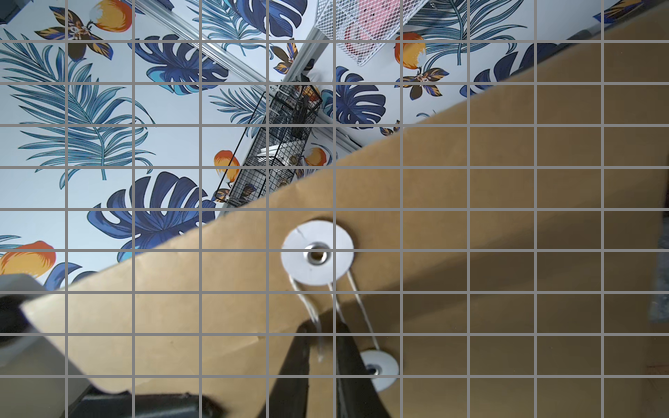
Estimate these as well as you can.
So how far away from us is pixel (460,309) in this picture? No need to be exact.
Its depth is about 3 inches.
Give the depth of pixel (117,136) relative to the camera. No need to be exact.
That's 22 inches.
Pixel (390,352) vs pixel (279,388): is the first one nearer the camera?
nope
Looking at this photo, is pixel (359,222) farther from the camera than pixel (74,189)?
nope
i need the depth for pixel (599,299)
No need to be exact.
Depth: 3 inches.
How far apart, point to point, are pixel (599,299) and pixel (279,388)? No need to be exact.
That's roughly 5 inches.
